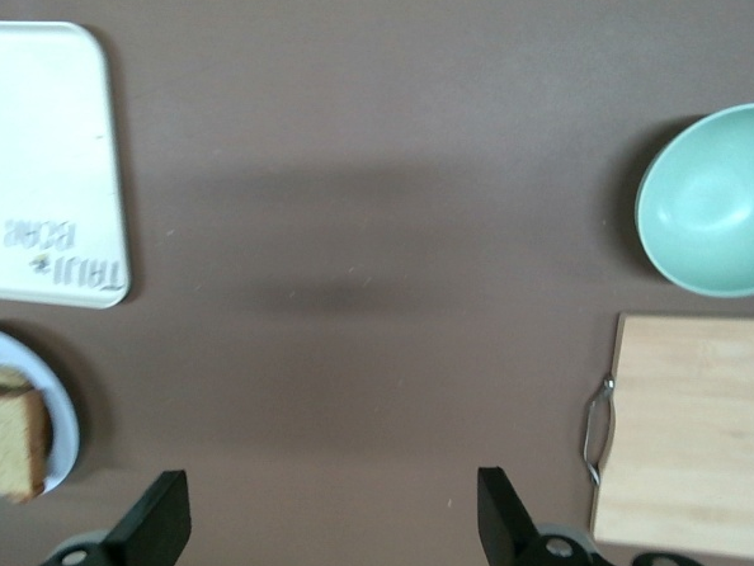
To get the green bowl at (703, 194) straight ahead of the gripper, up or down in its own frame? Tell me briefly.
Shift up.
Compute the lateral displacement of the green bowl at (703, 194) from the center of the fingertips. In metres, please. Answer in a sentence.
The lateral offset of the green bowl at (703, 194) from the gripper fingertips is 0.274 m to the right.
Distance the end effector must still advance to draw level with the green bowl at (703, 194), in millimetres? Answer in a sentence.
The forward distance from the fingertips along the gripper's pointing direction to the green bowl at (703, 194) is 226 mm.
